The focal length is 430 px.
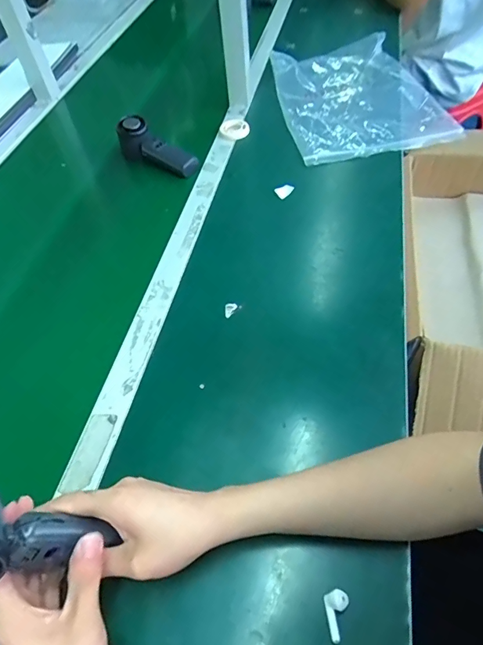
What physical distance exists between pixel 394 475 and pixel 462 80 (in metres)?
1.321

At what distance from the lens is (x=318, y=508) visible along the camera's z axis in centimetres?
35.7

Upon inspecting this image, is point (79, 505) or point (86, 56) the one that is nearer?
point (79, 505)

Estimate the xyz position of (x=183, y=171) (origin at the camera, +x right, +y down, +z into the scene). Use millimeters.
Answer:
(-100, -257, 728)

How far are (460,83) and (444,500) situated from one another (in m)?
1.350

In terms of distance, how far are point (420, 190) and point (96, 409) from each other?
723mm

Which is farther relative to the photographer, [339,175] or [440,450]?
[339,175]

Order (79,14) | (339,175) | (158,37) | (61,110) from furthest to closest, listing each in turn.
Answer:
(158,37) → (79,14) → (61,110) → (339,175)

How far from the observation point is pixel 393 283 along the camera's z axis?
57.2 centimetres

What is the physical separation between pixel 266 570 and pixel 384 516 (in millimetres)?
115

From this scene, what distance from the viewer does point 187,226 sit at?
65.2 centimetres

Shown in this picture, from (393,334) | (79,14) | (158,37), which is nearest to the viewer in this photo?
(393,334)

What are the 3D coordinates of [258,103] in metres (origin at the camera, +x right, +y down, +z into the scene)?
(0.033, -0.425, 0.826)

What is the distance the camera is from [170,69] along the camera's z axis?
172.2cm

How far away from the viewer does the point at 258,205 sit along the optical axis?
0.684 meters

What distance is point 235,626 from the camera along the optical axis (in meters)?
0.357

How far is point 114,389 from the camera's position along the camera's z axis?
49.5 cm

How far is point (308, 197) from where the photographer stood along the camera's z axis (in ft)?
2.189

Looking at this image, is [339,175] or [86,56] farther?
[86,56]

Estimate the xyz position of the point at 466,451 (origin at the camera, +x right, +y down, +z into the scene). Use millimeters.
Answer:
(186, 107, 352)

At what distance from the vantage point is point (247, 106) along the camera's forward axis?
32.80 inches

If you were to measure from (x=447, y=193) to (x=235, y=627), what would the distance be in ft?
2.647

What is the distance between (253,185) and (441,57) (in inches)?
35.69
